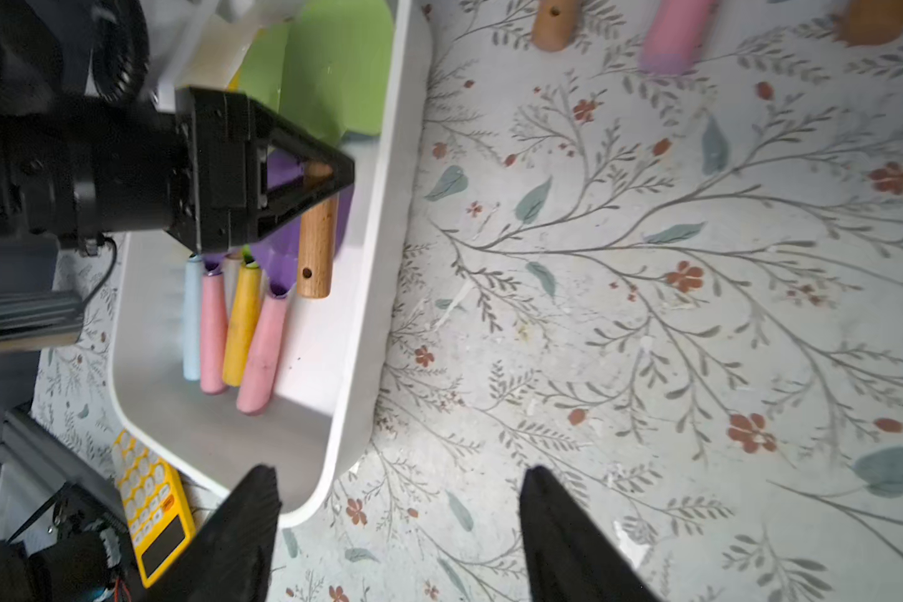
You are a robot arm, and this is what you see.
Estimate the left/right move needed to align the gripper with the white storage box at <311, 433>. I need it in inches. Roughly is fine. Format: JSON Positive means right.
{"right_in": -3}
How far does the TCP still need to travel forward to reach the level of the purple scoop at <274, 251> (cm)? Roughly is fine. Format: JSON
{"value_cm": 19}
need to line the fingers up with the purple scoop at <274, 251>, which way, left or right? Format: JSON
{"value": "left"}
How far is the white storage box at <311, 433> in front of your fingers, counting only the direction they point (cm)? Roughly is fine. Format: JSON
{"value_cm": 17}
